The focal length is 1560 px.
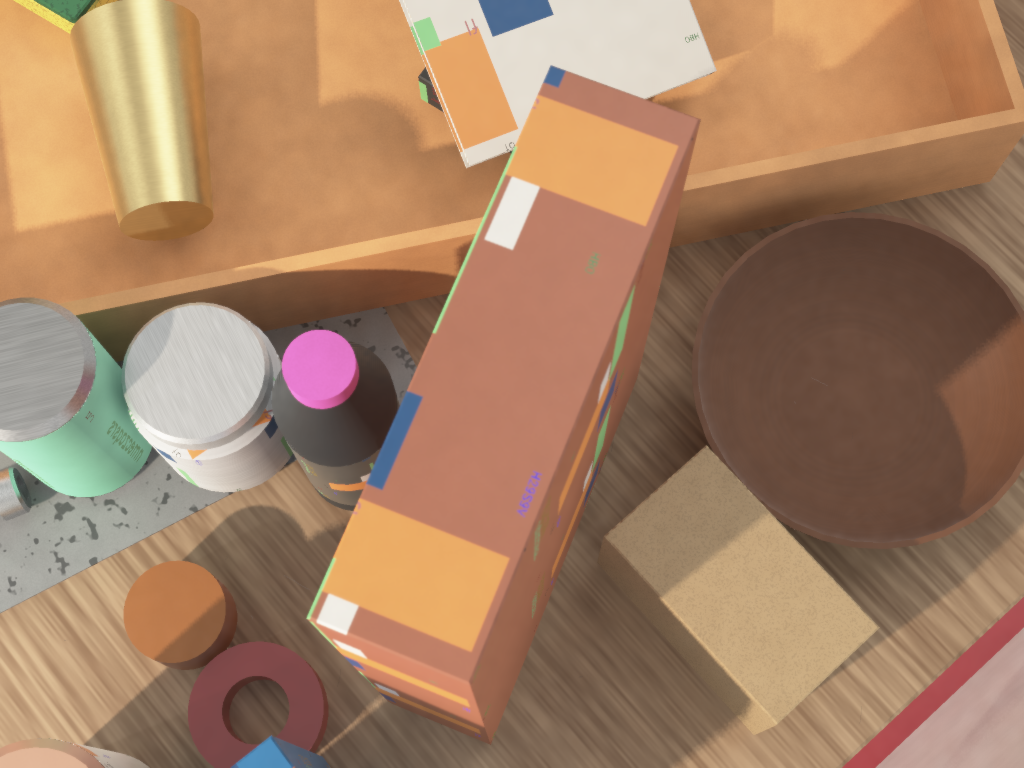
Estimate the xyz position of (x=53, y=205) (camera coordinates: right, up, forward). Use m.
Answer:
(-0.243, 0.095, 0.827)

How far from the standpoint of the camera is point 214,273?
73.9 cm

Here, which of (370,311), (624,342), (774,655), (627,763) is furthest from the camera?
(370,311)

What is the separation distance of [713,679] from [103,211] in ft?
1.306

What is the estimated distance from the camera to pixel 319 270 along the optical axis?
746mm

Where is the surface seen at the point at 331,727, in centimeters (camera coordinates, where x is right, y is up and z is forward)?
(-8.7, -16.6, 75.5)

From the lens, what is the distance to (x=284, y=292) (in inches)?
30.07

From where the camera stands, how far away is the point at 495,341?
1.614 feet

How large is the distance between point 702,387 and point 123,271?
30.7 centimetres

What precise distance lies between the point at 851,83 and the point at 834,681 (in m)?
0.320

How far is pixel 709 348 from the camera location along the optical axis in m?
0.776

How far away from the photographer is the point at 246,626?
2.522 ft

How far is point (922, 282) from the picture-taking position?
2.612 ft

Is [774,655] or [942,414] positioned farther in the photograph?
[942,414]

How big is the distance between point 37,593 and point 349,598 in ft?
1.174

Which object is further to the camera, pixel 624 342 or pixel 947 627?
pixel 947 627

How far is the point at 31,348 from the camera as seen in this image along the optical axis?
26.77 inches
